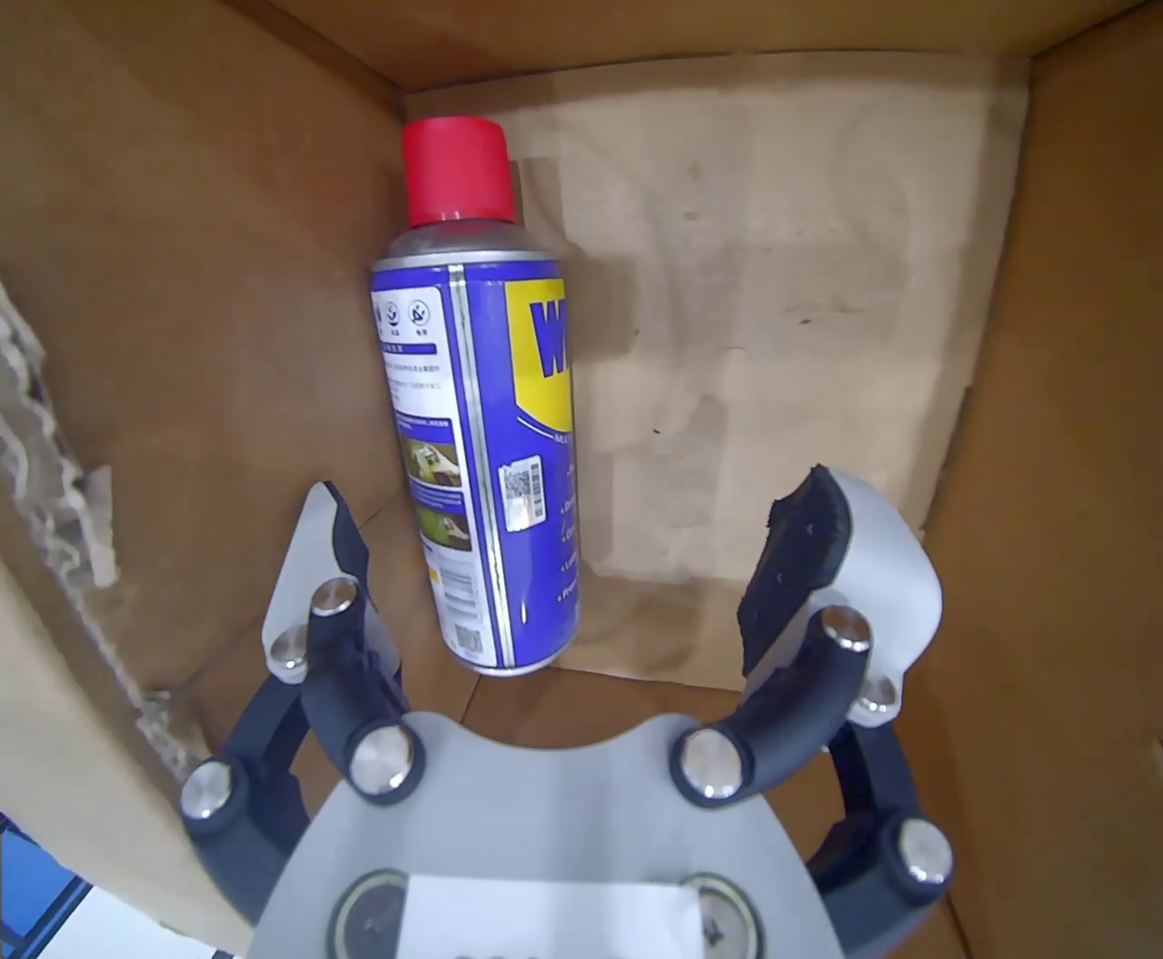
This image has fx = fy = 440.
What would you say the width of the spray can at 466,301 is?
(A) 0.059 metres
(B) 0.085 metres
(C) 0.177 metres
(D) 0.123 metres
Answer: (A) 0.059 metres
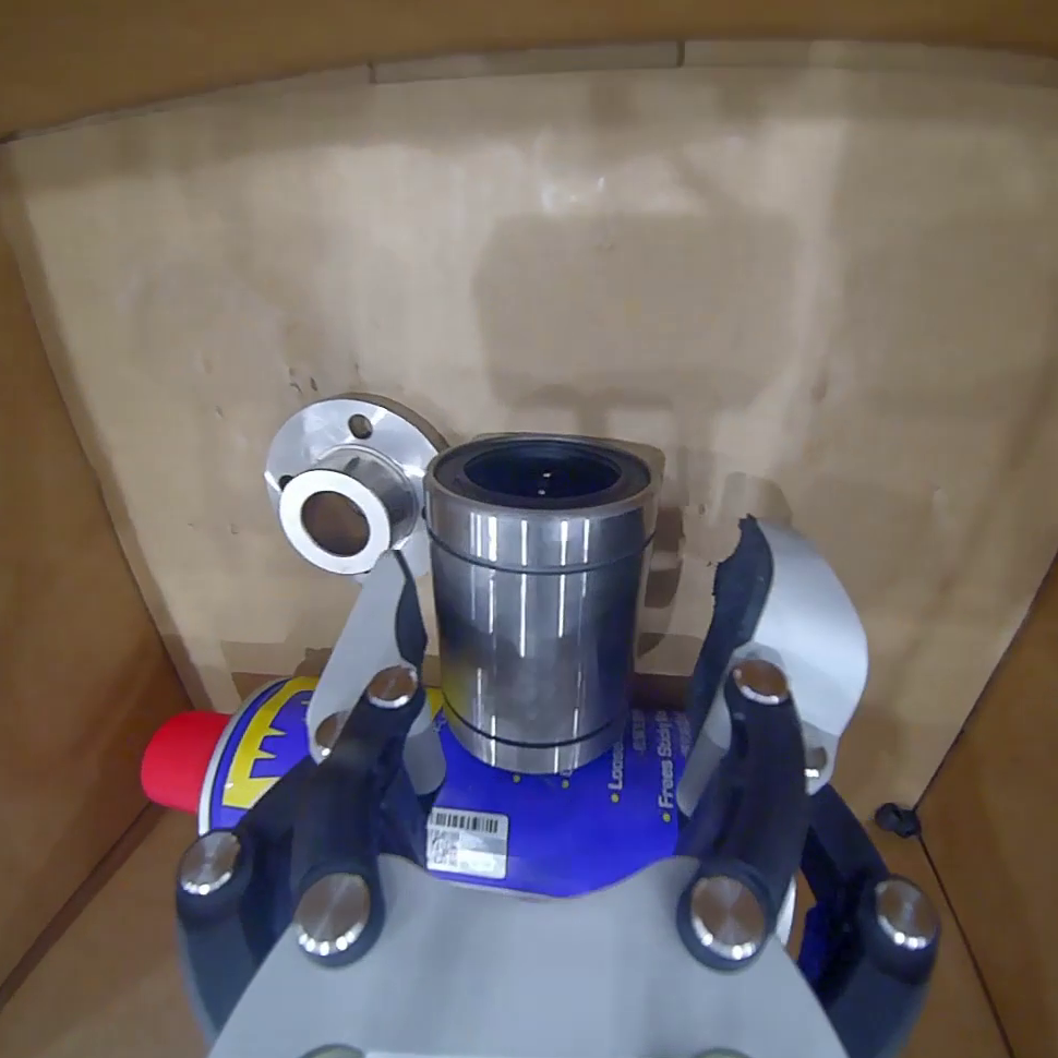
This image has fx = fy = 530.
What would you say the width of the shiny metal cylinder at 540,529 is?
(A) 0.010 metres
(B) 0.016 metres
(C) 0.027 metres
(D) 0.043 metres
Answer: (D) 0.043 metres
